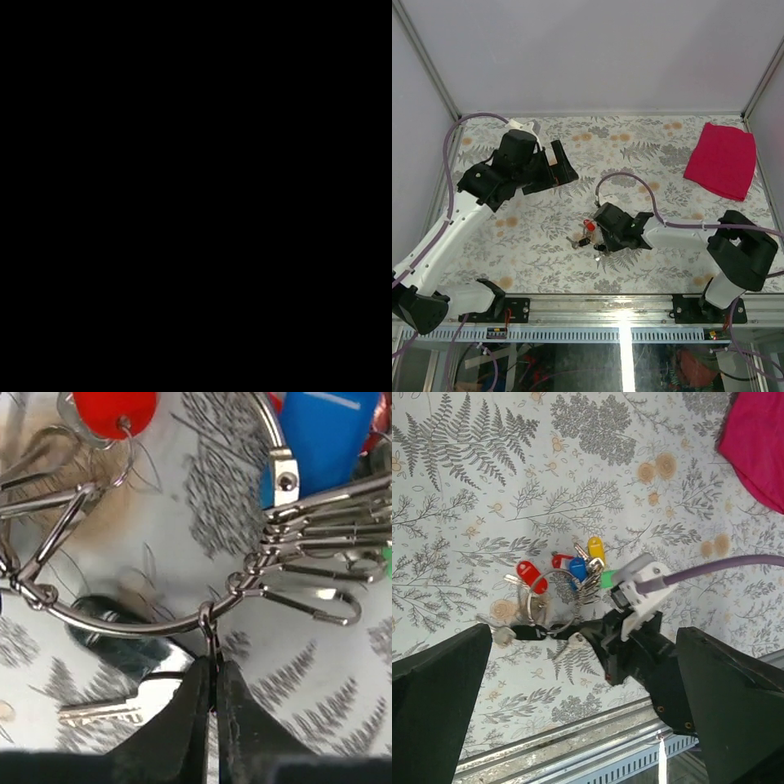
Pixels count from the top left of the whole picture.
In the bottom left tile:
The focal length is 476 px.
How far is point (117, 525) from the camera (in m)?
0.14
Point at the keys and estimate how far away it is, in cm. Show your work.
Pixel: (322, 420)
Opposite edges: (284, 407), (368, 434)
Size in pixels = sqrt((368 - 284)**2 + (434 - 407)**2) = 88 px
True size ~ 2.1 cm
Depth = focal length * true size / size in pixels = 476 * 2.1 / 88 = 11.4 cm
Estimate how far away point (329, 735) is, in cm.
16.0
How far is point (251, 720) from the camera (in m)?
0.10
